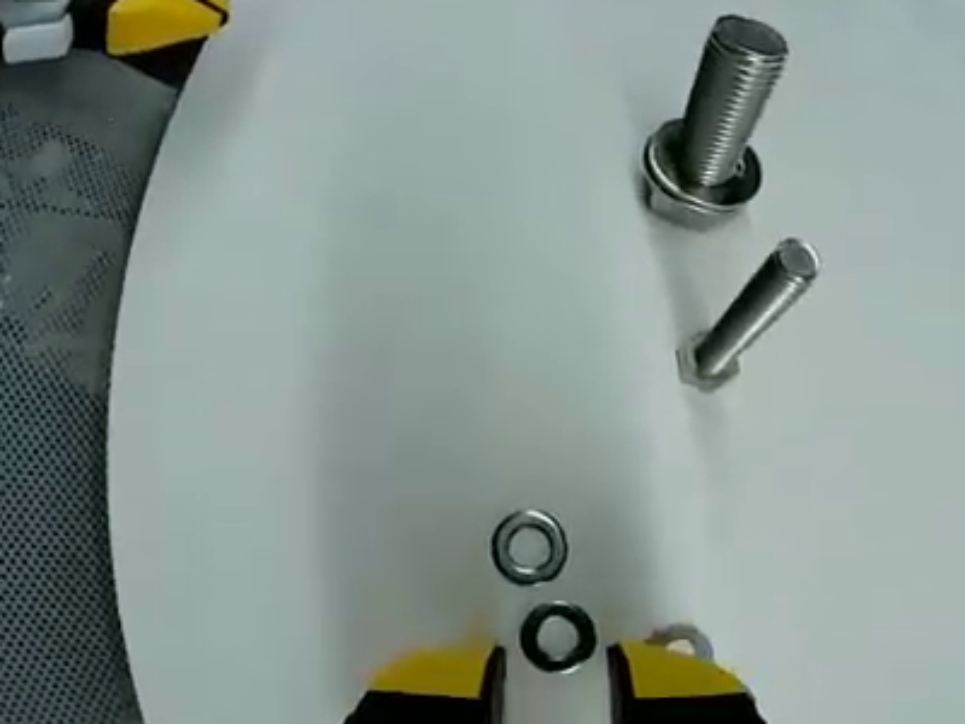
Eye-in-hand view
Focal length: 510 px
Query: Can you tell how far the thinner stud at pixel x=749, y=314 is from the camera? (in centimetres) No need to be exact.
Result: approx. 10 cm
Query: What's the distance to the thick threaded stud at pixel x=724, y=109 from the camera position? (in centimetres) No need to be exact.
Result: approx. 10 cm
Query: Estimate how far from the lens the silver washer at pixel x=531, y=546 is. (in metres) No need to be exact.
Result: approx. 0.13 m
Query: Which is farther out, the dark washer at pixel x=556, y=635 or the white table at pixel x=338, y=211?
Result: the white table
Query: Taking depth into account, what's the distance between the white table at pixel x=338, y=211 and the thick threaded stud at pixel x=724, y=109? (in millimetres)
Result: approx. 123 mm
